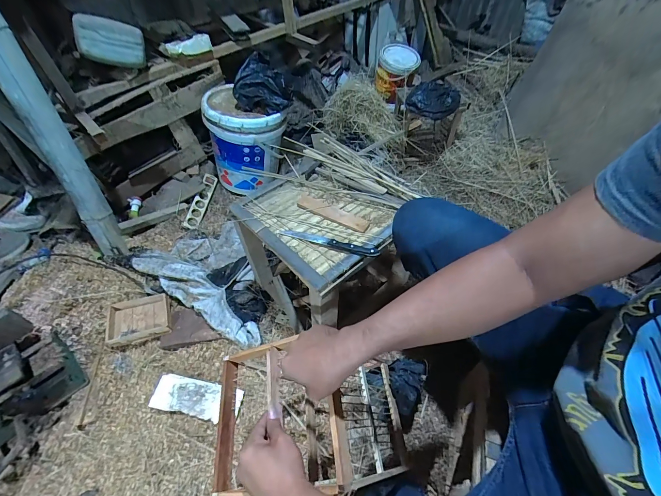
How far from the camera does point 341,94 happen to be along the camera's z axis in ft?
4.67

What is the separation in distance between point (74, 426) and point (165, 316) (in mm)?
318

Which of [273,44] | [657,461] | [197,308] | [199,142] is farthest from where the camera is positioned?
[273,44]

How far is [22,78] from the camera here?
2.455 ft

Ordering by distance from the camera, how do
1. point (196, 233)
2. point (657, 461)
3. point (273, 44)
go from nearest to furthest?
1. point (657, 461)
2. point (196, 233)
3. point (273, 44)

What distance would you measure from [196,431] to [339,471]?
0.55 meters

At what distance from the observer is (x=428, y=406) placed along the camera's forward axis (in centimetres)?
79.4

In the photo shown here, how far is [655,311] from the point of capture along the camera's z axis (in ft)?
0.85

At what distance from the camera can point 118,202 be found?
119.8cm

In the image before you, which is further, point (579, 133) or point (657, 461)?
point (579, 133)

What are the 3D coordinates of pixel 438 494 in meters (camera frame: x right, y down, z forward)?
(0.247, 0.564, 0.688)

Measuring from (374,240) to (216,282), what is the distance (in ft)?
1.79

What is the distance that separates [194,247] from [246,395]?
1.809 ft

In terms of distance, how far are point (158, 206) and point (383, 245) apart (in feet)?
3.43

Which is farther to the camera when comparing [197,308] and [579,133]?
[579,133]

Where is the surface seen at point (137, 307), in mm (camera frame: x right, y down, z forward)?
(-583, 181, 911)

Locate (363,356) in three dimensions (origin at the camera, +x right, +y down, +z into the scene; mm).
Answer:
(41, 135, 374)

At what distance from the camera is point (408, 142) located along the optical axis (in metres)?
1.37

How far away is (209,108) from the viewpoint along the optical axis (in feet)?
3.54

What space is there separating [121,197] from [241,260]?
623mm

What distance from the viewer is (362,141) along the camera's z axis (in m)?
1.40

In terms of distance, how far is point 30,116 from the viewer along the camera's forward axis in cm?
77.7

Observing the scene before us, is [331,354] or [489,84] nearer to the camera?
[331,354]
